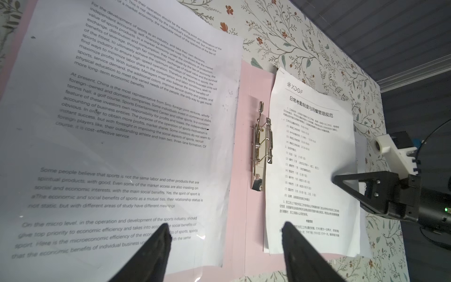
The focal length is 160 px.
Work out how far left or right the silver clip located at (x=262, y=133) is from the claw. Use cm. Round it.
right: 6 centimeters
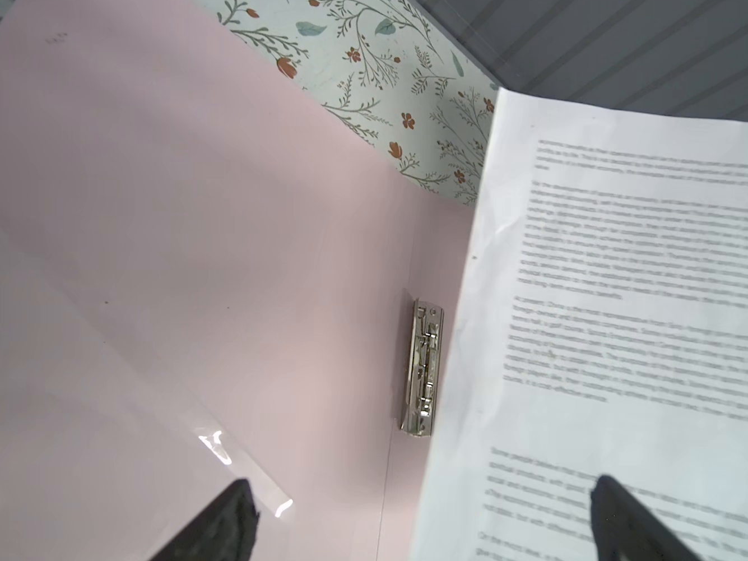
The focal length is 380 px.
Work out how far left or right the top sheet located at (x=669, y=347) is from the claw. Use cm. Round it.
right: 13 centimeters
